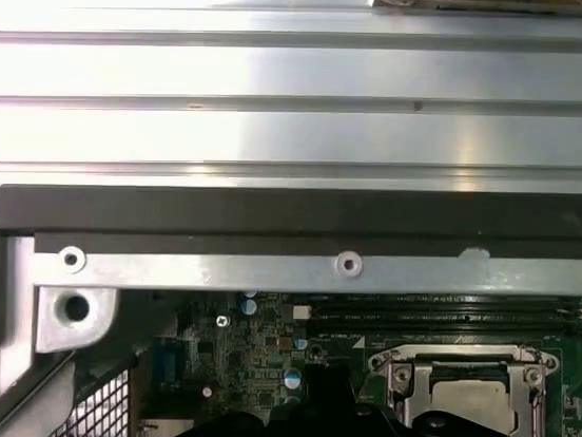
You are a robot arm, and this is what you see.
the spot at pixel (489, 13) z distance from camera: 25.4 cm
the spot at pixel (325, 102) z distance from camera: 25.5 cm
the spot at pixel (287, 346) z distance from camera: 21.9 cm
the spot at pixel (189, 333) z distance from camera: 22.2 cm
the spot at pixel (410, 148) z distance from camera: 25.3 cm
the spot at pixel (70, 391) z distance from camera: 9.0 cm
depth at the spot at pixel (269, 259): 7.5 cm
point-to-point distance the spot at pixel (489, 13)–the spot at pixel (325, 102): 11.7 cm
